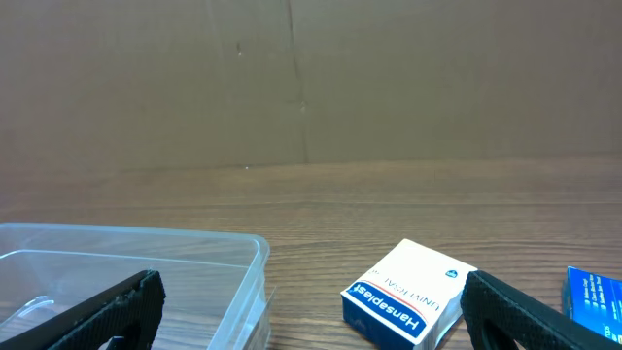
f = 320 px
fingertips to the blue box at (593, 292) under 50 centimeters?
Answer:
yes
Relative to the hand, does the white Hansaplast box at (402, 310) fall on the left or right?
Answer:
right
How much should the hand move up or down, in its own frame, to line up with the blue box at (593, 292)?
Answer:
down 13.2 centimeters
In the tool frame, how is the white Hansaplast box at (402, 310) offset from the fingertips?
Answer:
right 7.8 centimeters, then down 14.1 centimeters, then forward 12.0 centimeters
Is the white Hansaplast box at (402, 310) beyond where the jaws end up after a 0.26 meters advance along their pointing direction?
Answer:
no
